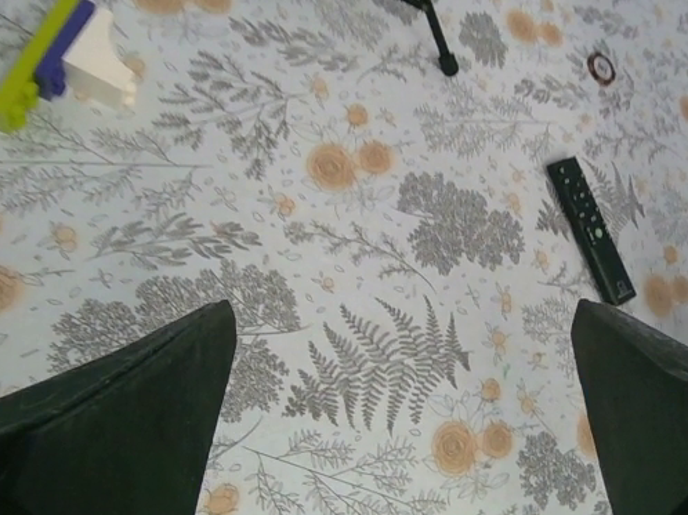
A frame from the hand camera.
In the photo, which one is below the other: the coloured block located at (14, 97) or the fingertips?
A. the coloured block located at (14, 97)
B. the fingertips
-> B.
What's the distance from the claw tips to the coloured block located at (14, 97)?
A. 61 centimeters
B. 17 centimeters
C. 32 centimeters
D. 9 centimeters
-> C.
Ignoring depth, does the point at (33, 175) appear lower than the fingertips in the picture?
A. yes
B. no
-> B.
